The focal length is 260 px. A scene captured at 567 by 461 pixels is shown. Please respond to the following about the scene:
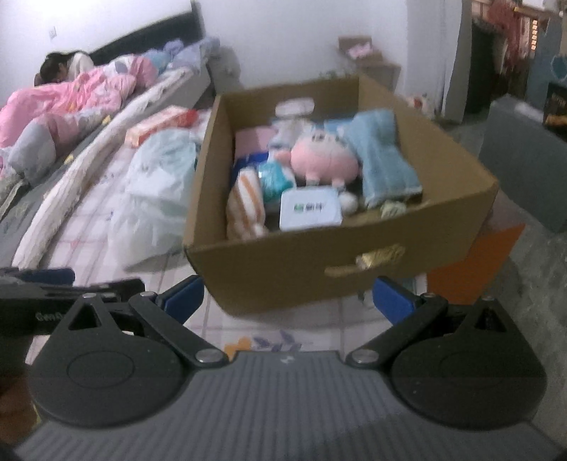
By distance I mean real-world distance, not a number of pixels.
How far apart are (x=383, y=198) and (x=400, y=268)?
0.106 meters

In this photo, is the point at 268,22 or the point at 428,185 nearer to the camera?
the point at 428,185

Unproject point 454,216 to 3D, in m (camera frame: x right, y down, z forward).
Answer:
(0.147, -0.002, 0.199)

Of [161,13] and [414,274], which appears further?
[161,13]

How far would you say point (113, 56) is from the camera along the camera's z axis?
4.846 feet

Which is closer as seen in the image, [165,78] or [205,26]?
[165,78]

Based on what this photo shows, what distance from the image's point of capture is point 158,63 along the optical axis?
50.23 inches

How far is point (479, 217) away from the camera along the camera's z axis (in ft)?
0.680

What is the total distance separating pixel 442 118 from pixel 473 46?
53.0 centimetres

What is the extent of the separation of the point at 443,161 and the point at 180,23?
2014 mm

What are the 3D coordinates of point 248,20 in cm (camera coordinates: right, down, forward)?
(-27.6, -140.2, 146.6)

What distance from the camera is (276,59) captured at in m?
1.680

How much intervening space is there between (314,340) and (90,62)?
236.2 cm

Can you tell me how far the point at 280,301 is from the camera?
23.9 cm

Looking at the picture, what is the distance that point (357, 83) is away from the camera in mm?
399

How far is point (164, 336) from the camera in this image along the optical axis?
61 millimetres

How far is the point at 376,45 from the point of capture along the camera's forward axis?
1.512 meters
